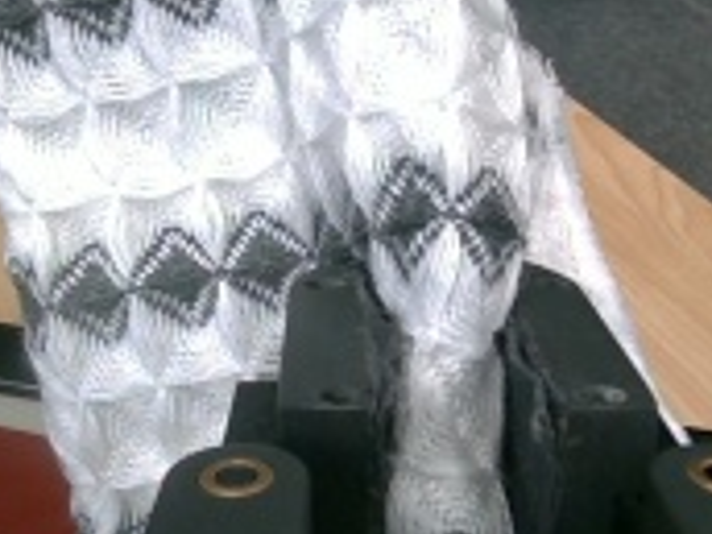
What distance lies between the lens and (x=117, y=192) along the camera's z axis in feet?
0.33

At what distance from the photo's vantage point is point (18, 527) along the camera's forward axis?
0.517 ft

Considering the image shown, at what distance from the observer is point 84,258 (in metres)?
0.10

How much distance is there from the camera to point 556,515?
76mm

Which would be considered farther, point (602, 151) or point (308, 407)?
point (602, 151)

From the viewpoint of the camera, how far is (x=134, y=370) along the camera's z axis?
0.10 meters

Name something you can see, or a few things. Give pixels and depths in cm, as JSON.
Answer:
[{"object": "cloth", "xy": [229, 84], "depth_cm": 9.9}]

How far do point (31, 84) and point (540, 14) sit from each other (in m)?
1.47

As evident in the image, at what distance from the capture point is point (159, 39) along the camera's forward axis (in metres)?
0.10

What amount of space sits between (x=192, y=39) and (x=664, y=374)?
1.215 ft

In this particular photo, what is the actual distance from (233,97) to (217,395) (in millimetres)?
35

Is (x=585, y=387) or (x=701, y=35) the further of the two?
(x=701, y=35)

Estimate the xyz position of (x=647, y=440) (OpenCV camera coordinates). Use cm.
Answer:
(2.4, 1.4, 7.4)

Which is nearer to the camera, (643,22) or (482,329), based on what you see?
(482,329)

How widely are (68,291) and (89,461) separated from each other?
2.1 cm

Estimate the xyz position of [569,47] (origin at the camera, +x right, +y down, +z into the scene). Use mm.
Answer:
(335, -344, 1421)

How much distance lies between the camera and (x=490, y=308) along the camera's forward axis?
89 mm

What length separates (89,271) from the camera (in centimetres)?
10.2
